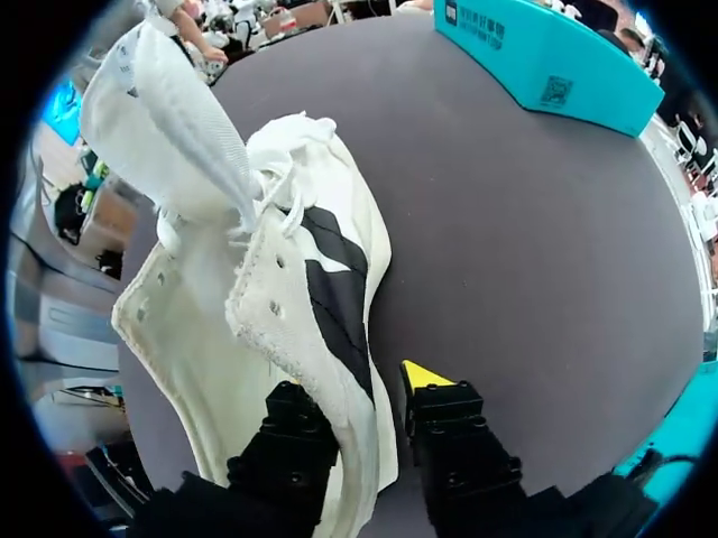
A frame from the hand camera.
Q: Figure out whether the spot at pixel [419, 158] or the spot at pixel [405, 293] is nearer the camera.
A: The spot at pixel [405, 293].
Q: Depth check: which is nearer the camera, the spot at pixel [494, 308] or the spot at pixel [321, 118]?
A: The spot at pixel [494, 308].
Q: Distance of the spot at pixel [494, 308] relative to the spot at pixel [376, 346], in centimetres? A rough figure will do.
A: Approximately 8 centimeters.
Q: Find the distance between the spot at pixel [403, 313] and the camera. [centimetres] A rough figure will do.
A: Approximately 15 centimeters.
Q: distance from camera to the spot at pixel [376, 346], in centimetres? A rough figure will do.
A: Approximately 15 centimeters.
Q: Say the depth of the spot at pixel [537, 164]. [centimetres] A rough figure will do.
A: Approximately 16 centimeters.
Q: What distance is there between the spot at pixel [321, 118] and the spot at pixel [405, 293], in centimetres? A rough figure will do.
A: Approximately 21 centimeters.
